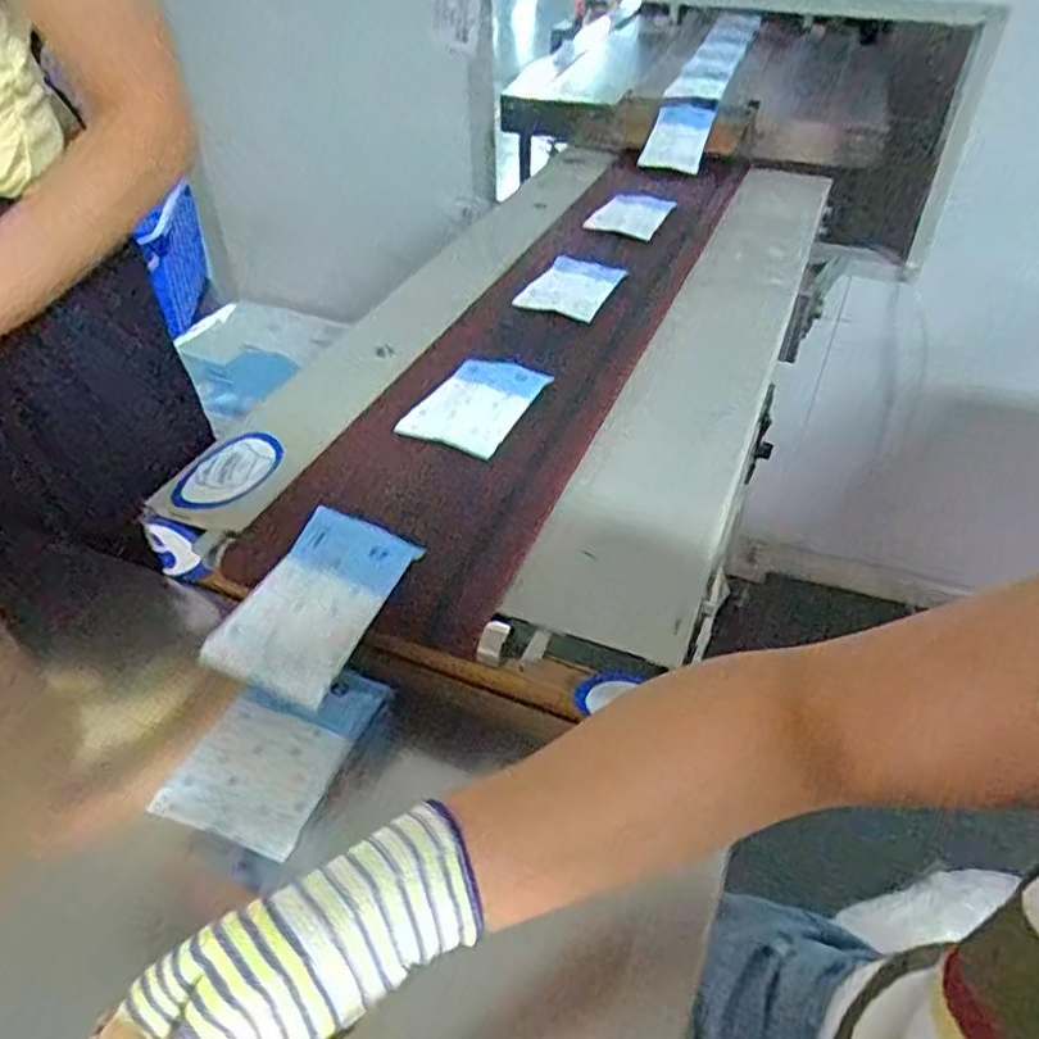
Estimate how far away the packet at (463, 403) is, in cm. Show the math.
Opposite edges: (394, 432), (552, 379)
Real size ≈ 14.5 cm
Size in pixels = √((552 − 394)² + (432 − 379)²) = 167 px
Focal length ≈ 770 px
Distance = focal length × real size / size in pixels = 770 × 14.5 / 167 = 66.9 cm
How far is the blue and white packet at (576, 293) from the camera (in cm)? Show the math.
Opposite edges: (512, 304), (626, 272)
Real size ≈ 13.0 cm
Size in pixels = √((626 − 512)² + (304 − 272)²) = 118 px
Distance = focal length × real size / size in pixels = 770 × 13.0 / 118 = 84.8 cm
